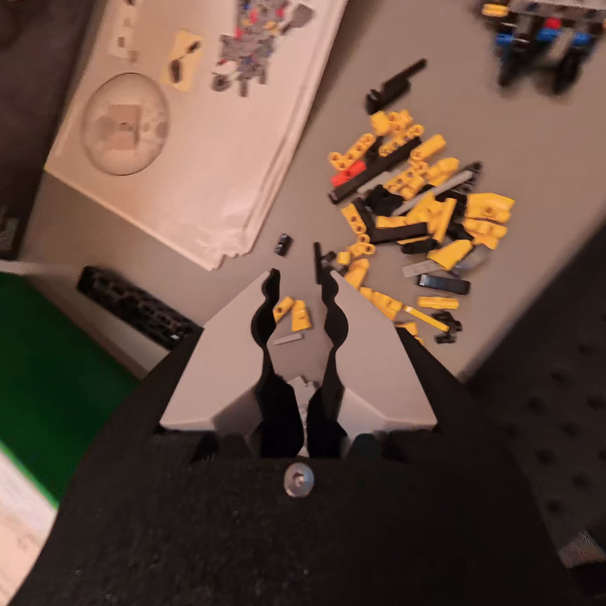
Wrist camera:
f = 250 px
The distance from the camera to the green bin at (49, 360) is 0.178 m.
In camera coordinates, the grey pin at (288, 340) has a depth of 0.196 m.
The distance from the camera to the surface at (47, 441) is 0.133 m.
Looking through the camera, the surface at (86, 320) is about 0.231 m away.
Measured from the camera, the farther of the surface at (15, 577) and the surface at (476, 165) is the surface at (15, 577).
